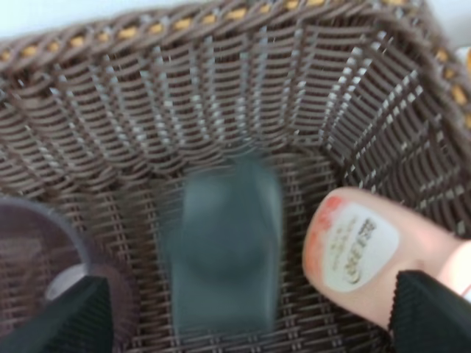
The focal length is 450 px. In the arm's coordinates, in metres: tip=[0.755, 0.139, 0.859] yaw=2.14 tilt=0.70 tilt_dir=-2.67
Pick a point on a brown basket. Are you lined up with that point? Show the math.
Brown basket: at (349, 90)
Going straight down, the gripper lands at: (226, 301)
Offset right in the picture ≈ 0.059 m
Offset up in the picture ≈ 0.103 m
Picture right, in the arm's axes = (cos(yaw), sin(yaw)) = (cos(2.14), sin(2.14)) = (-0.539, 0.842)
Picture up, in the arm's axes = (-sin(yaw), cos(yaw)) = (-0.842, -0.539)
Move = offset right × picture right + offset up × picture up = 0.059 × (-0.539, 0.842) + 0.103 × (-0.842, -0.539) = (-0.119, -0.006) m
New position = tip + move = (0.755, 0.139) + (-0.119, -0.006) = (0.636, 0.133) m
Length of the move = √((-0.119)² + (-0.006)²) = 0.119 m
Lined up (within 0.02 m)? 0.119 ≥ 0.02, so no
